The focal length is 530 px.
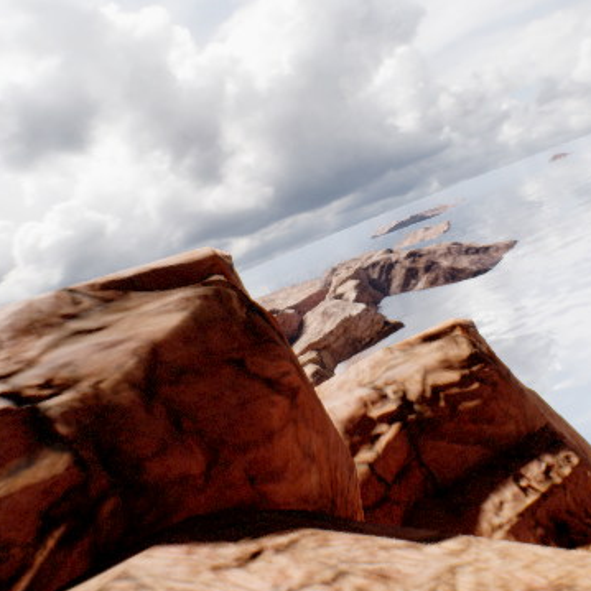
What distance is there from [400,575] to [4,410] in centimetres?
543

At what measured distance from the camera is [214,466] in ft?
26.4

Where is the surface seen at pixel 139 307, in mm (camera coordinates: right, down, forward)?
(-2888, 148, 10457)

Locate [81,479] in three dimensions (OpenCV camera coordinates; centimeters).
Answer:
(-247, 211, 692)

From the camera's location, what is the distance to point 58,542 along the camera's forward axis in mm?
6303

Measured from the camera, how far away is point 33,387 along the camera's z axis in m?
8.18

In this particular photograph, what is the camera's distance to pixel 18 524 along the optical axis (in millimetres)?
6290

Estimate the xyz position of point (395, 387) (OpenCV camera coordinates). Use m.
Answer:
(4.70, 4.09, 24.50)

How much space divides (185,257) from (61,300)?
2905 mm

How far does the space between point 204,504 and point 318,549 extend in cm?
177

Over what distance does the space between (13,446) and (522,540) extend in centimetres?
1777

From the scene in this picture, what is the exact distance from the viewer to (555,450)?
72.8 feet

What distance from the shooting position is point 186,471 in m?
7.72

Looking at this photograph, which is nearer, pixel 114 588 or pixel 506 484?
pixel 114 588

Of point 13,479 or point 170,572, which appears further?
point 13,479

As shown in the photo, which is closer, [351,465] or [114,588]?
[114,588]

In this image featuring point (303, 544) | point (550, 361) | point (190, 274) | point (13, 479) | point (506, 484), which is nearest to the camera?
point (13, 479)

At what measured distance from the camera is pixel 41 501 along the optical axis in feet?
21.5

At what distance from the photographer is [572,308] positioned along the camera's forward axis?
76.4 metres

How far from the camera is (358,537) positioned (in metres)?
7.53

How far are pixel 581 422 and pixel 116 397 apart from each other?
52.4 meters

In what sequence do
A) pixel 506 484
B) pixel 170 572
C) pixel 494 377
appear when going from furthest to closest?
1. pixel 494 377
2. pixel 506 484
3. pixel 170 572

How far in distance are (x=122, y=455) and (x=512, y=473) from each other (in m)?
18.5
